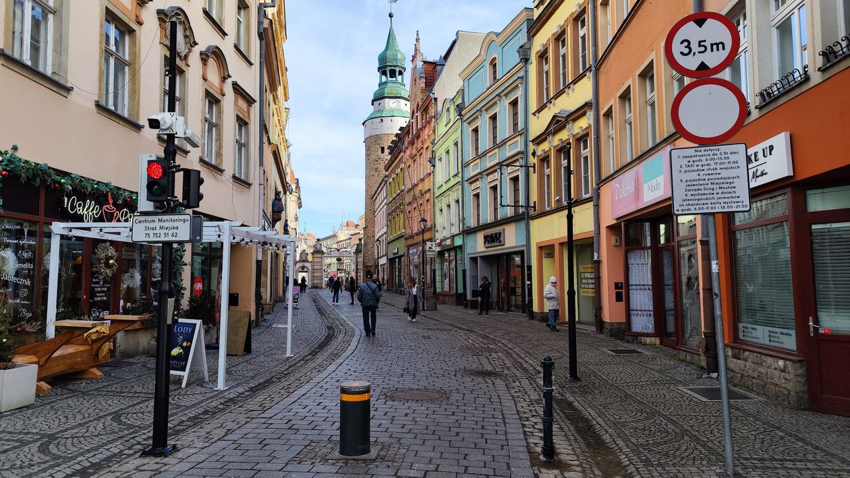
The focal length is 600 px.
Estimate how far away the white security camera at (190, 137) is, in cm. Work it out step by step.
Edges: (177, 130), (200, 145)
Actual span ≈ 31.2 cm
Span in pixels = √((200 - 177)² + (145 - 130)²) = 27 px
Distance from the camera = focal length · actual span / span in pixels = 600 · 31.2 / 27 = 693.3 cm
